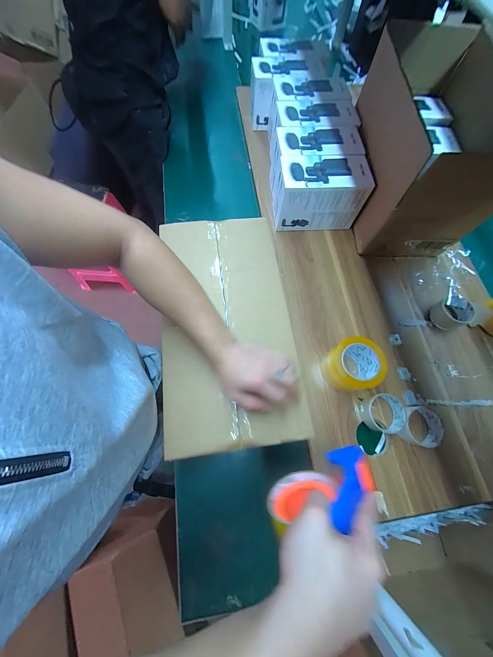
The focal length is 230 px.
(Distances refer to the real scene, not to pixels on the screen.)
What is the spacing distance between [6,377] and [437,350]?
0.794 metres

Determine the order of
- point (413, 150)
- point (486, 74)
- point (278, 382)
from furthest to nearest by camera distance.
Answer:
point (413, 150), point (486, 74), point (278, 382)

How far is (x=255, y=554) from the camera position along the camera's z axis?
41.7 cm

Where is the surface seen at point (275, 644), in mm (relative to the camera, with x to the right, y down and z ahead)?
(20, 220, 161)

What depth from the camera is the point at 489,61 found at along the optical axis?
1.994 feet

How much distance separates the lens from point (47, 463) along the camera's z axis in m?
0.169

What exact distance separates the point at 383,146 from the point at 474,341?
2.569ft

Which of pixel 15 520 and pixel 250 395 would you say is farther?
pixel 250 395

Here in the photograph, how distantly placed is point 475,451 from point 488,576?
55.5cm

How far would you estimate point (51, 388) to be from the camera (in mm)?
177

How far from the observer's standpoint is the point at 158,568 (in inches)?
23.94

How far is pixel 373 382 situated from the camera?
0.482m

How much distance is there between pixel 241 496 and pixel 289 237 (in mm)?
695

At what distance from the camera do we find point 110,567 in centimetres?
61.7

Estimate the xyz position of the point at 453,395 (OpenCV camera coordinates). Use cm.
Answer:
(50.3, 16.3, 56.5)

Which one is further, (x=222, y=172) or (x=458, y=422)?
(x=222, y=172)

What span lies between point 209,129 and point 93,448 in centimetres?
137.7

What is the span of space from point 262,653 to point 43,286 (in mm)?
321

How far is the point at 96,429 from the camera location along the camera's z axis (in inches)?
8.33

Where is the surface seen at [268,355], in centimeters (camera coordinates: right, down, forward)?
(3.5, 4.4, 37.0)

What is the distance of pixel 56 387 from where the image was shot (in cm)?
18.0

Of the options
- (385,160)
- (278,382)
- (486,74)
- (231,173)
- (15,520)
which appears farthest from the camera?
(231,173)

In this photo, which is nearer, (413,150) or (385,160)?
(413,150)
